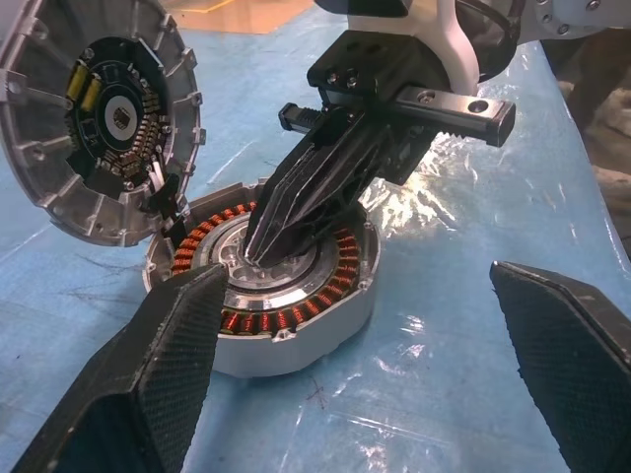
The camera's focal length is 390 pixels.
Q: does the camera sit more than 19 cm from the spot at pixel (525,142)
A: yes
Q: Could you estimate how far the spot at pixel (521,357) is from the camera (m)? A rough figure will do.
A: ~0.09 m
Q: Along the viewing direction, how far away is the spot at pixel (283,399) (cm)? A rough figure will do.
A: ~14 cm
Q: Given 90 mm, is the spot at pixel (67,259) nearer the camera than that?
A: no
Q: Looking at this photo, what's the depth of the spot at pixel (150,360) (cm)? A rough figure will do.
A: ~6 cm
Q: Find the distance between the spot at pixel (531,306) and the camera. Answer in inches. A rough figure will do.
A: ~3 in
